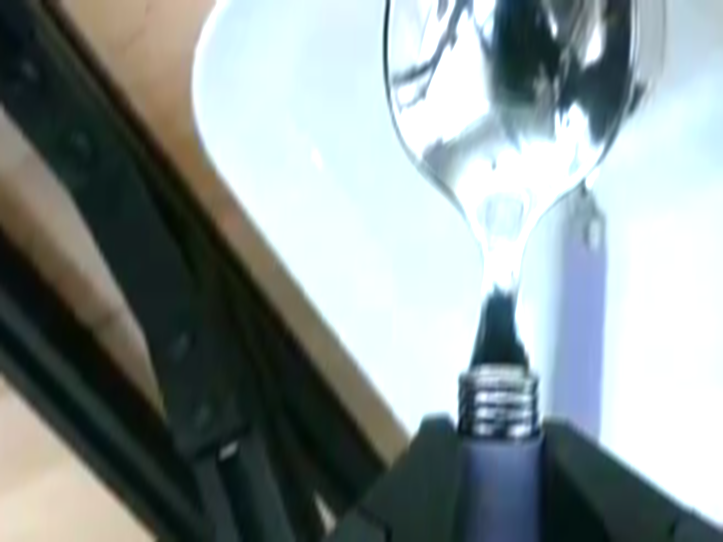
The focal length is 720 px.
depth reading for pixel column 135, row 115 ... 21.3 cm.
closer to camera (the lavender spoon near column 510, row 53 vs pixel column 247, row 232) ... The lavender spoon near column 510, row 53.
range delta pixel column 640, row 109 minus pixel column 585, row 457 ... 12.5 cm.
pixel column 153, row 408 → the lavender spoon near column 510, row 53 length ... 18.6 cm.
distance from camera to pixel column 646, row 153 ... 21.5 cm.
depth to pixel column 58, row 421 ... 22.6 cm.
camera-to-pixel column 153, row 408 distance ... 24.3 cm.
